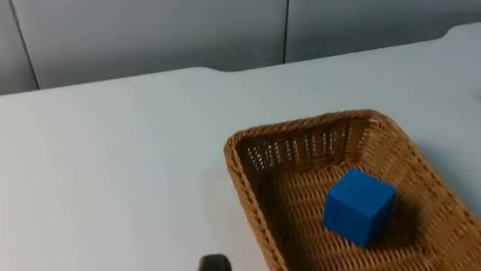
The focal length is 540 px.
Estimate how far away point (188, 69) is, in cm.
83.8
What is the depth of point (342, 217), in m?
0.54
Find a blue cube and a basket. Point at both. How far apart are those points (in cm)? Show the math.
Blue cube: pixel (358, 207), depth ≈ 52.2 cm
Basket: pixel (306, 125), depth ≈ 62.2 cm
Offset in the image plane ≈ 8.7 cm
Depth offset = 62.2 − 52.2 = 10.0 cm
Straight-line distance = √(offset in the image plane² + depth offset²) = √(8.7² + 10.0²) = 13.3 cm
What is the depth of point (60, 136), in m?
0.73
